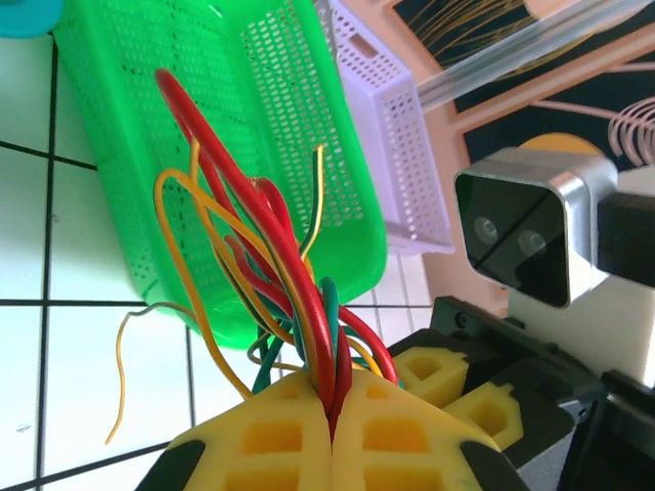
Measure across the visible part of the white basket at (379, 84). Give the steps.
Real span: about 34.1 cm
Opposite edges: (363, 26), (423, 252)
Span in the image = sqrt((423 - 363)^2 + (252 - 26)^2) = 234 px
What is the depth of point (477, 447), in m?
0.062
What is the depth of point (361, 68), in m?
0.658
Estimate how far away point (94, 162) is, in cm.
29.5
